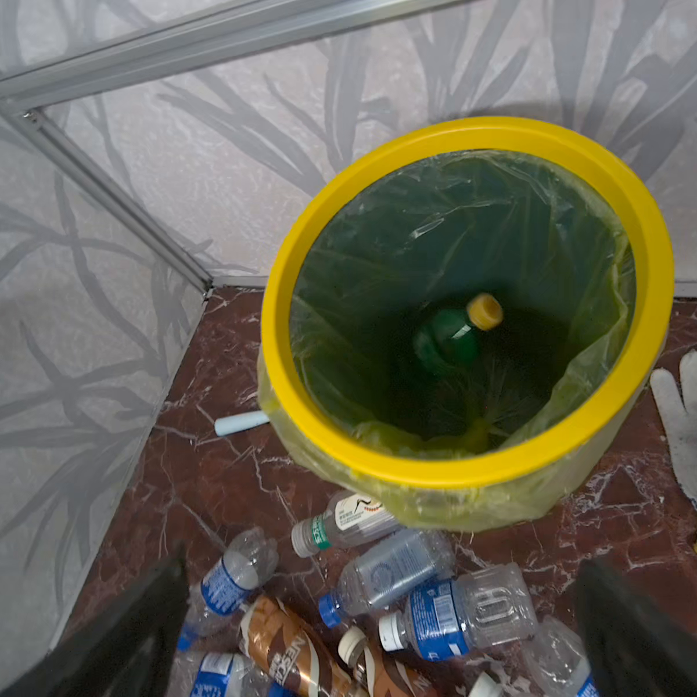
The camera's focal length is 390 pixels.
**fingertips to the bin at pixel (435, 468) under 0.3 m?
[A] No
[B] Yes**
B

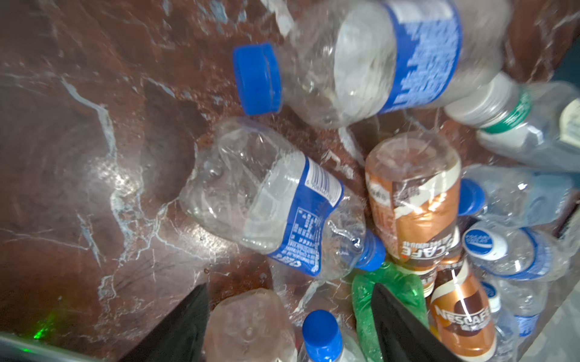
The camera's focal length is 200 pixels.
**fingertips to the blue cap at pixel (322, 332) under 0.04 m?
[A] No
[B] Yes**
A

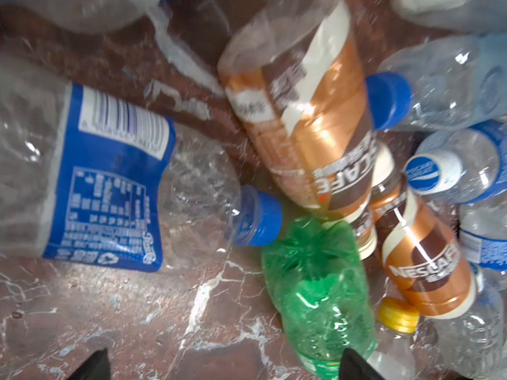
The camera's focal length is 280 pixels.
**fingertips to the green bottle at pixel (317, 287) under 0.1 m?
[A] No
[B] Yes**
B

